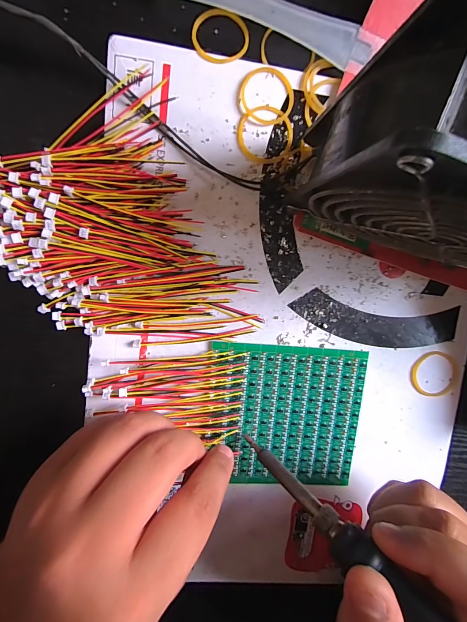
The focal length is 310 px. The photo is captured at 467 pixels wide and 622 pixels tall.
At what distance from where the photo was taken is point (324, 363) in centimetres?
19.8

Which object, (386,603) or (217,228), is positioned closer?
(386,603)

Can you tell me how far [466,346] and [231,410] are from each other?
0.530ft

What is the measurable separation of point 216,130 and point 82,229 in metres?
0.09

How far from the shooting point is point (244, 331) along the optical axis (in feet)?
0.63

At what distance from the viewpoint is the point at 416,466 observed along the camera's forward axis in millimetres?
214

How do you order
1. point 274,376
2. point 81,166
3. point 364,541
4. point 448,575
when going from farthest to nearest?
point 274,376 → point 81,166 → point 364,541 → point 448,575

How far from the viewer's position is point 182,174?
177 mm

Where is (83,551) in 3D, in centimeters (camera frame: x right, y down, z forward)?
(-5.4, 8.7, 11.2)

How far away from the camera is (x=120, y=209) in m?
0.17

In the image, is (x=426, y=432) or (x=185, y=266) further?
(x=426, y=432)

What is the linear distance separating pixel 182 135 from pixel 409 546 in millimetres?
227

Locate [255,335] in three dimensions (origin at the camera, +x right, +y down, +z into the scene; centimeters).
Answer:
(1.4, 1.5, 19.3)

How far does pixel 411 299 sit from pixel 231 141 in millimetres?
148

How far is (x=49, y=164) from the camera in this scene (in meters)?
0.16

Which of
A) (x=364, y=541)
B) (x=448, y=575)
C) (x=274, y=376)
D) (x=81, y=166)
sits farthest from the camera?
(x=274, y=376)

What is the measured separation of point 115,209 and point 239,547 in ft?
0.76

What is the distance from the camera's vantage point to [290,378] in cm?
19.7

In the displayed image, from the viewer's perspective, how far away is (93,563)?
0.11 m

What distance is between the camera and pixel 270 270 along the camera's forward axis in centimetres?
19.0

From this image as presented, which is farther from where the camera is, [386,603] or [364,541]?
[364,541]

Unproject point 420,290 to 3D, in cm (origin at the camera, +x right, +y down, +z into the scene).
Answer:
(12.1, -1.3, 20.0)

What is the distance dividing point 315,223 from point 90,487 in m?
0.17
